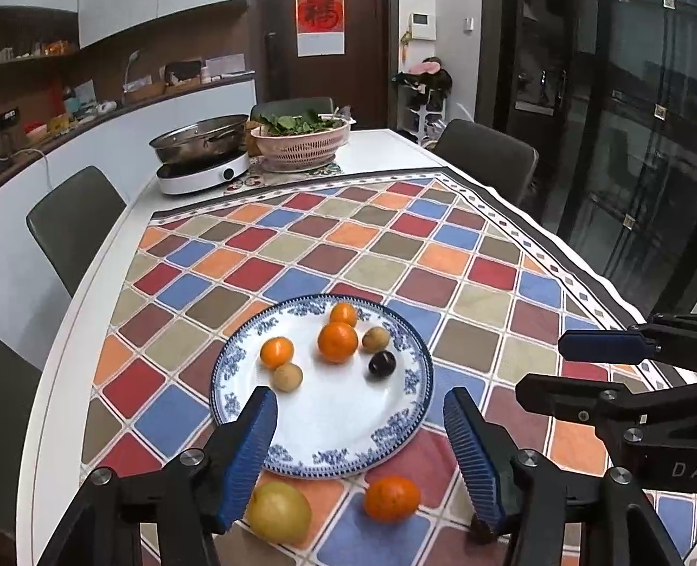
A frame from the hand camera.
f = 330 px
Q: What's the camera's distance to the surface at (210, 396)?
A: 28.7 cm.
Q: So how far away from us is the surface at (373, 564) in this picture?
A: 17.8 cm.
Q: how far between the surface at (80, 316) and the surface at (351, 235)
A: 46.8 cm.
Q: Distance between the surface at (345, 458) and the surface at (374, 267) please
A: 27.5 cm.
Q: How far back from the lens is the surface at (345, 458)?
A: 24.1 cm.
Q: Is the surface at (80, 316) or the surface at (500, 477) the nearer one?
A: The surface at (500, 477).
